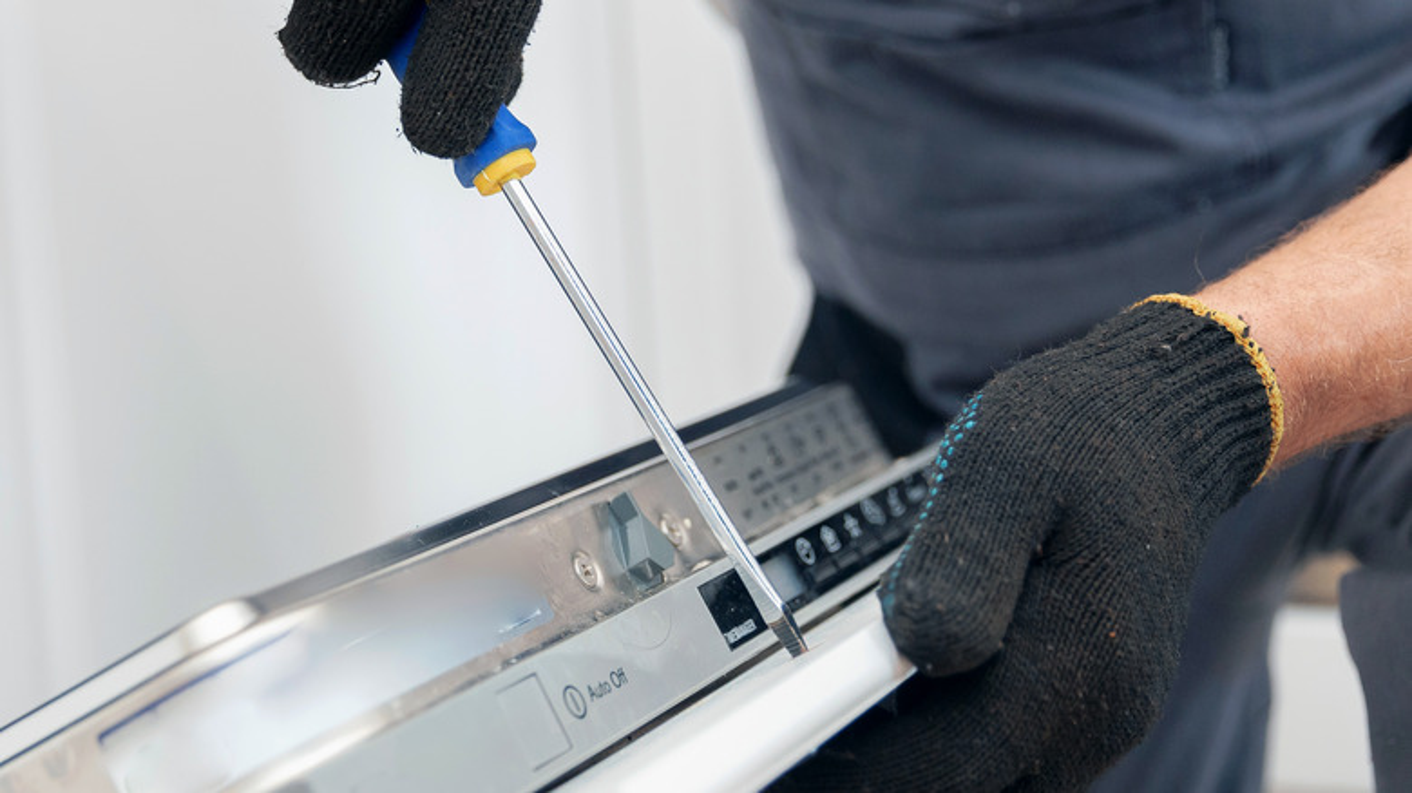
| range to the glove cuff | 20.6 inches. |
| depth to the blue screwdriver handle | 19.4 inches. |
| the screwdriver depth value | 19.5 inches. |
